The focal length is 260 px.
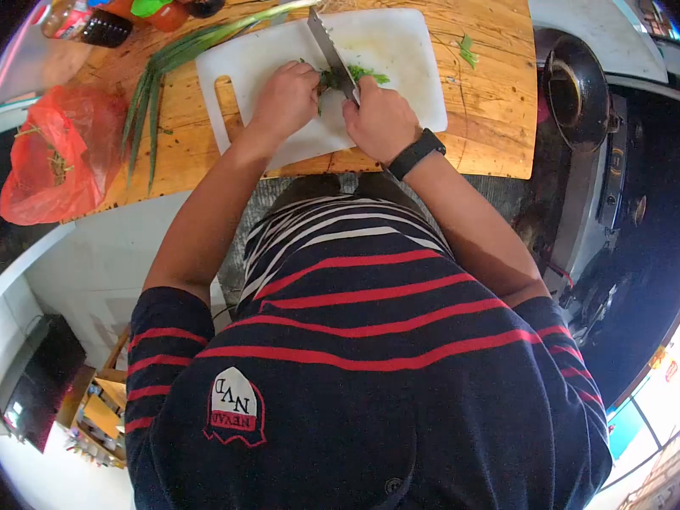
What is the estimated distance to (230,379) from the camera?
0.141 meters

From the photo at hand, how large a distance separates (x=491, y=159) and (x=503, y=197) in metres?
1.252

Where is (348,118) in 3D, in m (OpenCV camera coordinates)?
(0.009, -0.164, 0.283)

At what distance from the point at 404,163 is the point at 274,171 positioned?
24.3cm

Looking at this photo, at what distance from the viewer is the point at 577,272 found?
98.6cm

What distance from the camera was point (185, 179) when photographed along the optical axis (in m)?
0.407

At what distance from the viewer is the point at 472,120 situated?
413mm

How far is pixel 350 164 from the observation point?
432mm

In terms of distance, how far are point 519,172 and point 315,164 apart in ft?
1.489

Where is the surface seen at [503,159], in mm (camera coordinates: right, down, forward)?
(351, -209, 457)

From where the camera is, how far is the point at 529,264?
0.273 m

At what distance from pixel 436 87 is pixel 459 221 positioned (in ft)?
0.906

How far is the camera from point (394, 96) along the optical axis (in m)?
0.258

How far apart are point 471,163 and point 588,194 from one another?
112.4 centimetres

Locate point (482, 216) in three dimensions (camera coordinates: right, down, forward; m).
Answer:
(0.165, -0.046, 0.269)

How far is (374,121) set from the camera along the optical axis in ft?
0.848

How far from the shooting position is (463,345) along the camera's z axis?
16.3 centimetres
